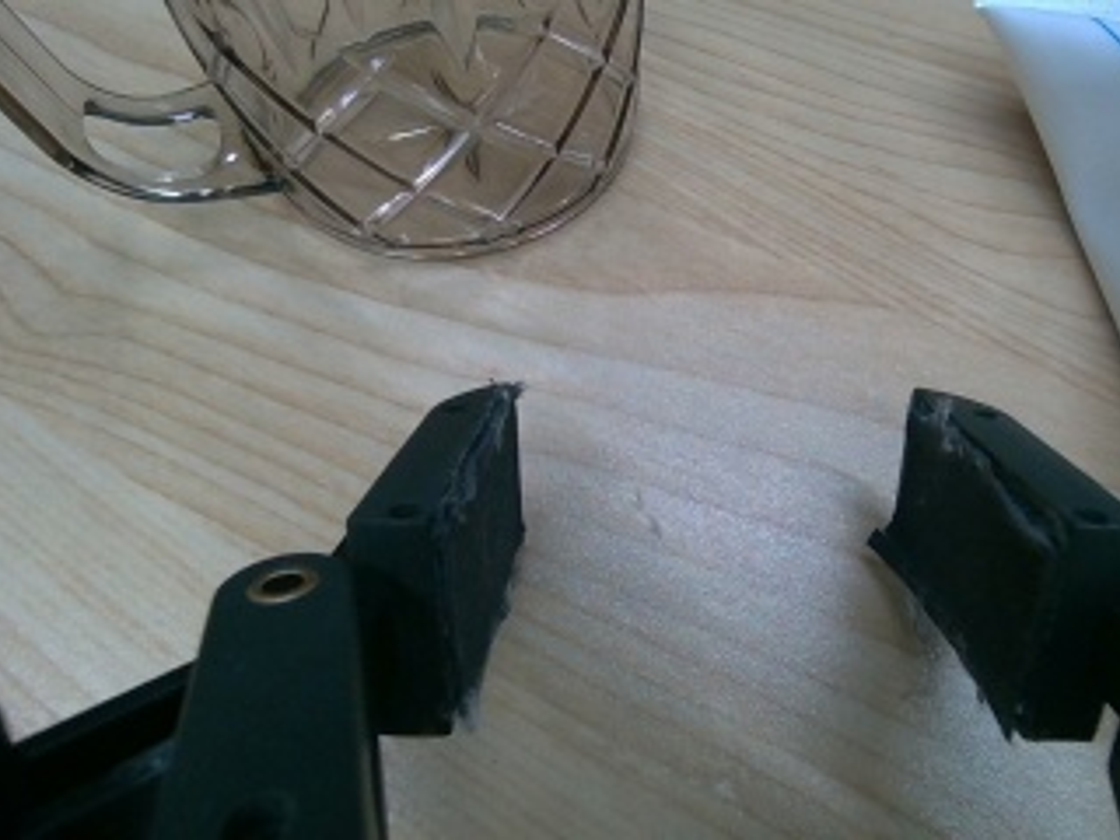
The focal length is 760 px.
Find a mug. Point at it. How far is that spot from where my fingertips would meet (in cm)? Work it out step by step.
Where the fingertips would meet: pixel (709, 464), depth ≈ 11.2 cm
Mug: pixel (432, 113), depth ≈ 10.6 cm
Ahead = object depth - fingertip depth = 10.6 - 11.2 = -0.6 cm
Right of the fingertips ≈ -3.9 cm
Down from the fingertips ≈ -4.9 cm
Distance = √(ahead² + right² + down²) = √((-0.6)² + (-3.9)² + (-4.9)²) = 6.3 cm
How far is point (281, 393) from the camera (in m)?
0.119
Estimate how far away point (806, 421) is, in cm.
11.7
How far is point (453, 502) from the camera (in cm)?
6.9
